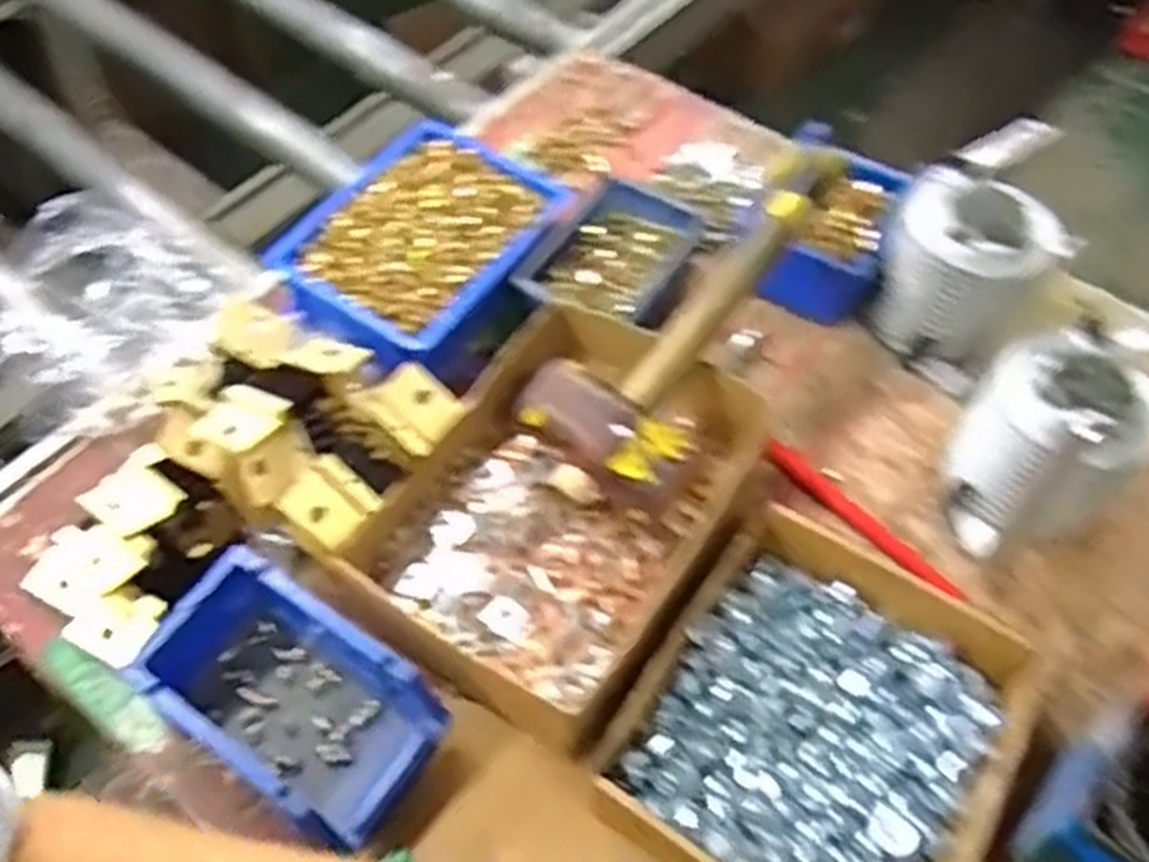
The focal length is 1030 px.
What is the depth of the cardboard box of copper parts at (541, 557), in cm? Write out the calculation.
Opposite edges: (655, 337), (432, 674)
Actual span across the view ≈ 26.5 cm
Span in the image = sqrt((655 - 432)^2 + (674 - 337)^2) = 404 px
Distance from the camera = focal length * actual span / span in the image = 1030 * 26.5 / 404 = 67.6 cm
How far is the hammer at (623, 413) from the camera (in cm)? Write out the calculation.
Opposite edges: (796, 143), (604, 499)
Actual span across the view ≈ 26.3 cm
Span in the image = sqrt((796 - 604)^2 + (499 - 143)^2) = 404 px
Distance from the camera = focal length * actual span / span in the image = 1030 * 26.3 / 404 = 67.1 cm
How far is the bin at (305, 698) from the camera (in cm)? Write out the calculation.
Opposite edges: (174, 605), (410, 789)
Actual span across the view ≈ 17.4 cm
Span in the image = sqrt((410 - 174)^2 + (789 - 605)^2) = 299 px
Distance from the camera = focal length * actual span / span in the image = 1030 * 17.4 / 299 = 59.9 cm
